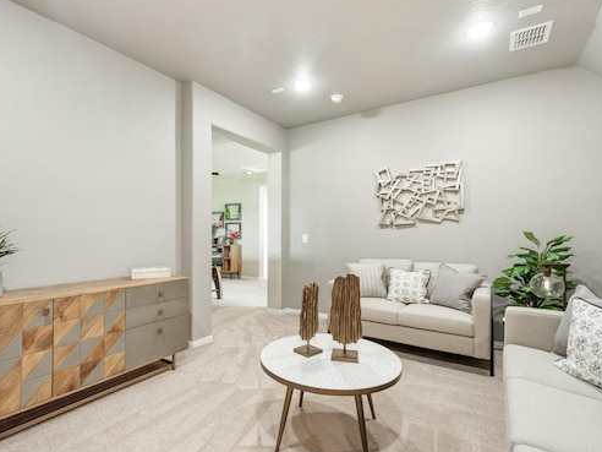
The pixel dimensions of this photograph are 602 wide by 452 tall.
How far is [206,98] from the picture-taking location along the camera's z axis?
11.5ft

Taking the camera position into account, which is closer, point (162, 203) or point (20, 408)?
point (20, 408)

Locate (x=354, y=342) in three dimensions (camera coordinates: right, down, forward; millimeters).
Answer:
(294, 657, 1815)

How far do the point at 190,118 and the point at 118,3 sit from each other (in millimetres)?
1189

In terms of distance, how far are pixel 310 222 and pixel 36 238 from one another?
3.20 m

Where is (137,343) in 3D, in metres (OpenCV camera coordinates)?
(-1.27, 0.91, 2.40)

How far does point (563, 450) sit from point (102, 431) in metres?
2.24

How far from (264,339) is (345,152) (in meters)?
2.62

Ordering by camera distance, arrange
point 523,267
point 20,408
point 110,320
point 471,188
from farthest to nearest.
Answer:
1. point 471,188
2. point 523,267
3. point 110,320
4. point 20,408

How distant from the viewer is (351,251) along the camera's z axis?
432 cm

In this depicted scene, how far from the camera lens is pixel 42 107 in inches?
90.0

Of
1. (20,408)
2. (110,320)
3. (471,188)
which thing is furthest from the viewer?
(471,188)

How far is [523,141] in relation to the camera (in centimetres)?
341

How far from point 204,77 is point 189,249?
177 cm

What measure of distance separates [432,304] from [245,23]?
301 centimetres

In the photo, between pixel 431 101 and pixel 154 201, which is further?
pixel 431 101

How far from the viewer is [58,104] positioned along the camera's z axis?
2.38m

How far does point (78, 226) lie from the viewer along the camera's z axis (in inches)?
97.7

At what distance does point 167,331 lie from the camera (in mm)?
2627

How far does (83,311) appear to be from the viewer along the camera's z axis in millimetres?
2070

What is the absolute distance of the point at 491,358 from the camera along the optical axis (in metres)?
2.74

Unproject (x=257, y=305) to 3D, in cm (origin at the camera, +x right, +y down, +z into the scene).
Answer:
(-73, 132, 524)
